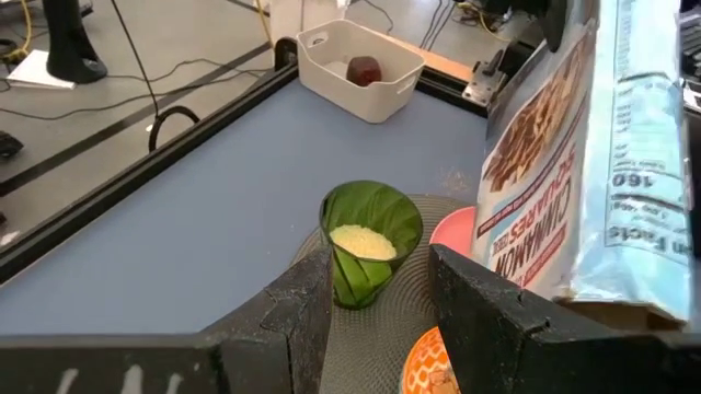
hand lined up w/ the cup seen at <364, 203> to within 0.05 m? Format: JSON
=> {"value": false}
